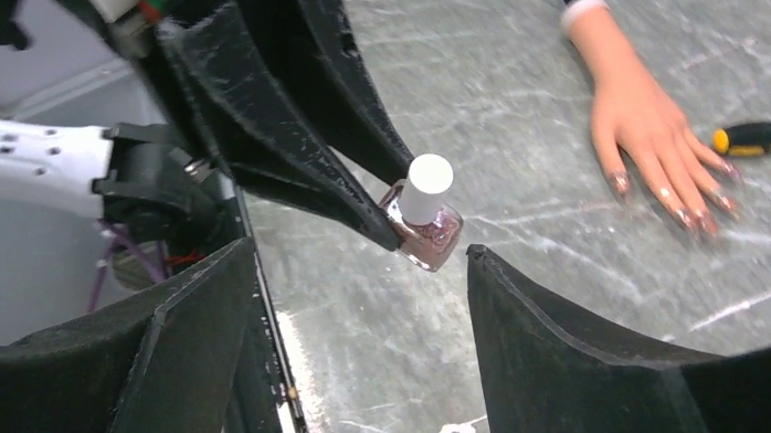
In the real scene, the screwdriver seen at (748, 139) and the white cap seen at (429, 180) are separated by 0.410 m, point to point.
